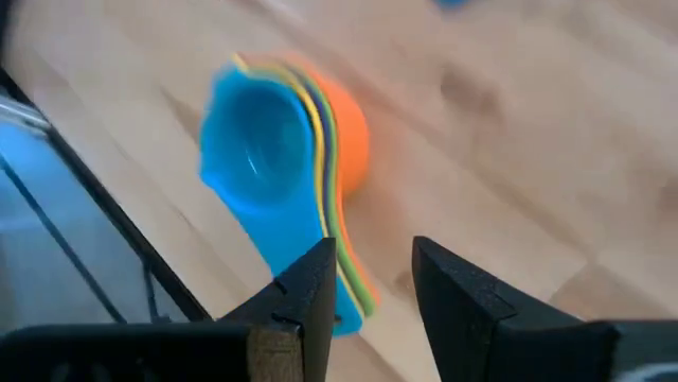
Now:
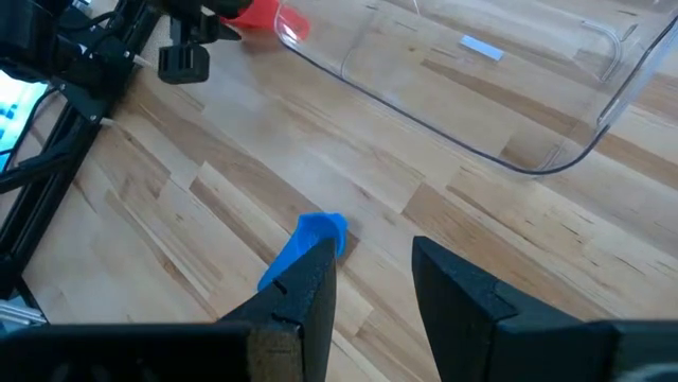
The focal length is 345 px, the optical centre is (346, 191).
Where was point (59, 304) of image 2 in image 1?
[60, 95]
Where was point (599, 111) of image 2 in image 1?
out of view
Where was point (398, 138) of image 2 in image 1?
out of view
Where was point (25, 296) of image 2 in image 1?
[14, 93]
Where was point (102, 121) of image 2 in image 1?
out of view
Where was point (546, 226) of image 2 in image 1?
out of view
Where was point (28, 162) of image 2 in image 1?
out of view
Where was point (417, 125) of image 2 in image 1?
out of view
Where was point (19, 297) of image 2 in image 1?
[6, 95]
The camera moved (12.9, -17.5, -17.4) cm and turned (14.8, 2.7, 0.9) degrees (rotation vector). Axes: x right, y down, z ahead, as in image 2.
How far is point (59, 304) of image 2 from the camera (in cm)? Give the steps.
Same point in image 1: (60, 95)
Lens distortion: small
Without the rotation = (60, 95) rotated by (-14.8, -2.7, -0.9) degrees = (42, 189)
Parallax in y = 189 - 304 = -115 px
Pixels from centre = 189 - 191 = -2 px
Depth = (focal length · move down - pixels from centre · move ahead) / parallax = (345 · (-17.5) - (-2) · (-17.4)) / (-115) = (-6037.5 - 34.8) / (-115) = -6072.3 / (-115) = 52.8 cm
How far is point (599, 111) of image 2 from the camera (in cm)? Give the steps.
Same point in image 1: out of view, so can't triangulate
Depth by eye ≈ 28.0 cm
